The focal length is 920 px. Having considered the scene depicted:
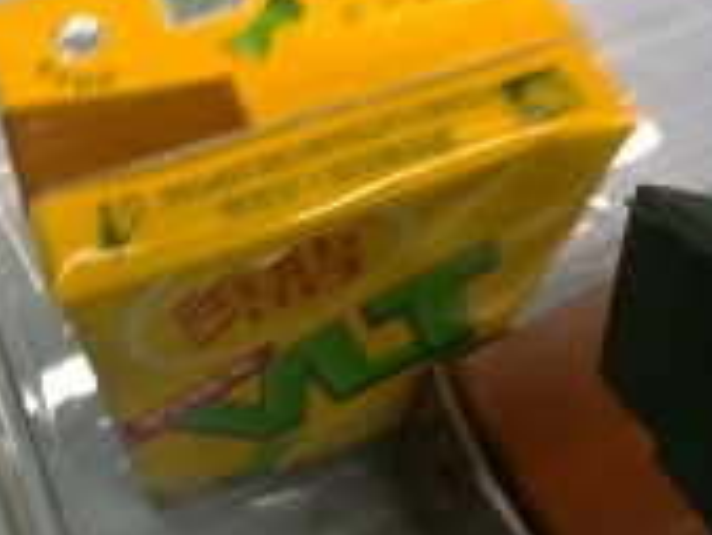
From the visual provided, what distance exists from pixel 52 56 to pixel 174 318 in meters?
0.032

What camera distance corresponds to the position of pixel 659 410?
97 millimetres

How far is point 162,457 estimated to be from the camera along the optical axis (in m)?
0.145

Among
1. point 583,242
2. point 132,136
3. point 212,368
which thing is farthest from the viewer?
point 583,242

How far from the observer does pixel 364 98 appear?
9.7 cm

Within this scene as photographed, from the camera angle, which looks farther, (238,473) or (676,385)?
(238,473)

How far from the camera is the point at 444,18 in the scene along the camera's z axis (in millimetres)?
102

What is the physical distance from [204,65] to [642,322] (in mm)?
52

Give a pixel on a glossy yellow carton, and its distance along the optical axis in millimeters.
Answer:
(301, 187), 92 millimeters

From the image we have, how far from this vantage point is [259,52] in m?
0.098

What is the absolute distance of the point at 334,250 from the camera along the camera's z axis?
99 millimetres

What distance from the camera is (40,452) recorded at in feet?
0.622

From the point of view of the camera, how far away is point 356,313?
11.9 cm

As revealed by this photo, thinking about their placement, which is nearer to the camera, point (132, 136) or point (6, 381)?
point (132, 136)

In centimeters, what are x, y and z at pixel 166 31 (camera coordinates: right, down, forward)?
(-2.1, -2.6, 9.8)

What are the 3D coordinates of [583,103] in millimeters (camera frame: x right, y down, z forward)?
(23, -17, 99)

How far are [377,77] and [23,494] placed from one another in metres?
0.132
